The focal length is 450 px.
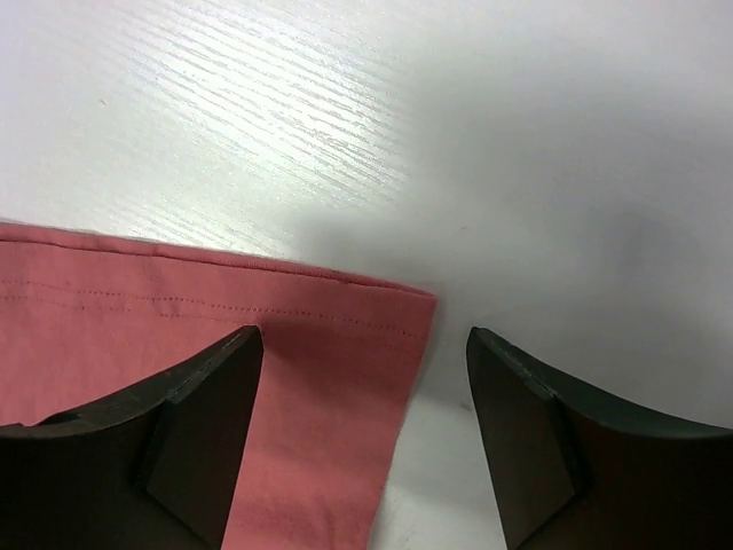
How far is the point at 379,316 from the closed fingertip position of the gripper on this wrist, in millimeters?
9

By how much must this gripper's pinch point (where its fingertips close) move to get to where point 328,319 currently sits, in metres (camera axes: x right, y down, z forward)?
(-0.012, -0.005, 0.004)

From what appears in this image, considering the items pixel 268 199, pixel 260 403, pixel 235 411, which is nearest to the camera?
pixel 235 411

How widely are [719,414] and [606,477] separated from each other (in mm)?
123

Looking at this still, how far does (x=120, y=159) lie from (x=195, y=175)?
0.026 meters

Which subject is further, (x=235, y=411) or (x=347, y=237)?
(x=347, y=237)

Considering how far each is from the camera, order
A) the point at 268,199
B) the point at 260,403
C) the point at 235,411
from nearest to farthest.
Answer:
1. the point at 235,411
2. the point at 268,199
3. the point at 260,403

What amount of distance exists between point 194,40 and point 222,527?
5.32 inches

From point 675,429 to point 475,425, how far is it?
0.101 meters

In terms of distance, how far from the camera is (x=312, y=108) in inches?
5.32

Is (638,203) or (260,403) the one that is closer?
(638,203)

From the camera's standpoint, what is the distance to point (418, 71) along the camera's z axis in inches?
5.08

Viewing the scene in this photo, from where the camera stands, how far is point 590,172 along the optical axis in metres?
0.132

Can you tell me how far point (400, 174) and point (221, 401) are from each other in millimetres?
82

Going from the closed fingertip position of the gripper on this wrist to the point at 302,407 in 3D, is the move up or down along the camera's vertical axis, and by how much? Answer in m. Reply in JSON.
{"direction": "down", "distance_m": 0.028}

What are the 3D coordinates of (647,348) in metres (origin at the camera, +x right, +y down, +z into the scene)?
(0.093, 0.025, 0.145)

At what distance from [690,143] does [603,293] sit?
1.92 inches

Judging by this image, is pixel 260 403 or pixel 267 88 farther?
pixel 260 403

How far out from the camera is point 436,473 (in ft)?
0.551

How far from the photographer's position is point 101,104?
14.2 cm

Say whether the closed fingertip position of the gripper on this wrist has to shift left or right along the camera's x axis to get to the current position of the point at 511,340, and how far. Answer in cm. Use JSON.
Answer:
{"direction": "right", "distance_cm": 4.9}

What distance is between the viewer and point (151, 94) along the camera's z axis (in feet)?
0.456

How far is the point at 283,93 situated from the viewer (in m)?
0.135

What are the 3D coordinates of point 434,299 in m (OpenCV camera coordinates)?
(0.024, 0.009, 0.148)

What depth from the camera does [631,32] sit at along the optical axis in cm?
12.1

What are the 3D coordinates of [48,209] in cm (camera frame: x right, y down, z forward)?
(-10.8, -2.2, 15.4)

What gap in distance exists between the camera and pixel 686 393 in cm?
14.8
